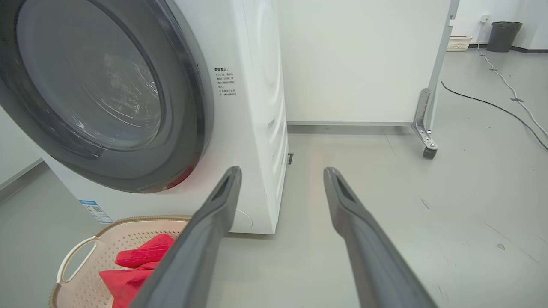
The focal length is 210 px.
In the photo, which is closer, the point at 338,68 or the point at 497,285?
the point at 497,285

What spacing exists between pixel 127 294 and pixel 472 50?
133.75 inches

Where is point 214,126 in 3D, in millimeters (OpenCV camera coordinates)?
(-108, -50, 388)

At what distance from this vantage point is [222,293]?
48.3cm

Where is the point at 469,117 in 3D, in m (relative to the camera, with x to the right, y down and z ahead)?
(1.013, -0.189, 1.050)

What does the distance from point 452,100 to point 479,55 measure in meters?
1.448

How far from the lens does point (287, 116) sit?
3.307 ft

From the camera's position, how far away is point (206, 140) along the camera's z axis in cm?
37.6

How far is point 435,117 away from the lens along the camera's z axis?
3.539 feet

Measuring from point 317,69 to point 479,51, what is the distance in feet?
8.333

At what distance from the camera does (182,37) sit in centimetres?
28.6

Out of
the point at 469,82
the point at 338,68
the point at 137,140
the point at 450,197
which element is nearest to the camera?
the point at 137,140

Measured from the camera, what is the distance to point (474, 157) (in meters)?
0.789

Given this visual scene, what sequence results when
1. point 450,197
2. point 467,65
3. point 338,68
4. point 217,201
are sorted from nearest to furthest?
point 217,201 → point 450,197 → point 338,68 → point 467,65

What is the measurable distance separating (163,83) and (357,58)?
763 millimetres

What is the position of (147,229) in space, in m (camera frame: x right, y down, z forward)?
(-0.319, 0.192, 0.526)

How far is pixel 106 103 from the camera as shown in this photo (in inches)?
17.06

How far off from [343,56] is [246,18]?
0.625 metres

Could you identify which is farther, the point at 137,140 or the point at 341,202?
the point at 137,140

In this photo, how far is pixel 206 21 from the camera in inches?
11.59

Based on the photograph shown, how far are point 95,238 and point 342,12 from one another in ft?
3.348

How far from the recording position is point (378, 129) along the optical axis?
3.381 ft

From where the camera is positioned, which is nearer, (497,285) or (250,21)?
(250,21)
